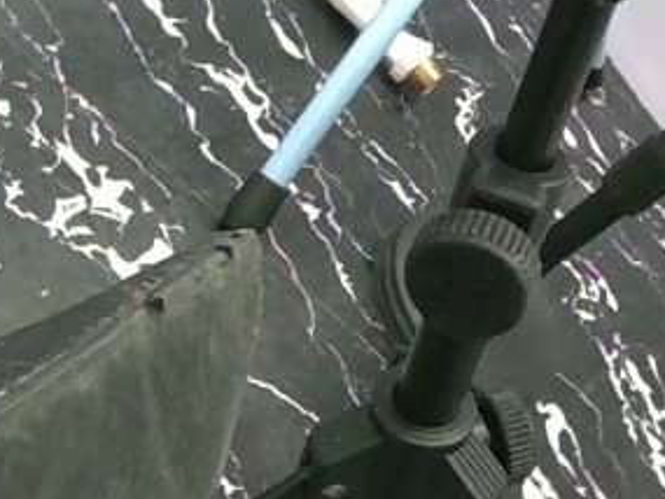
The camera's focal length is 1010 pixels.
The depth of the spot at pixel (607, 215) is 43.2 centimeters.
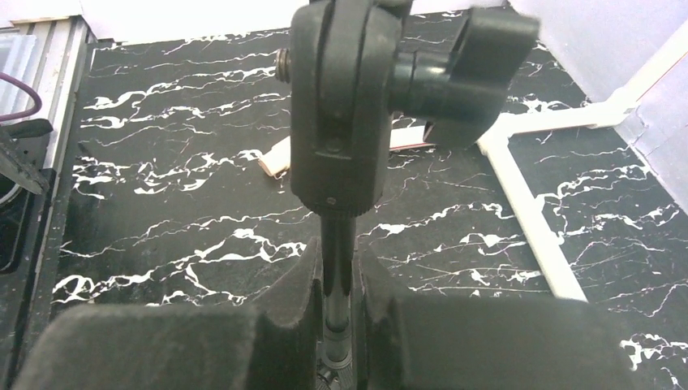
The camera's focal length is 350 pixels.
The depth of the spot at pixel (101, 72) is 49.5 centimeters.
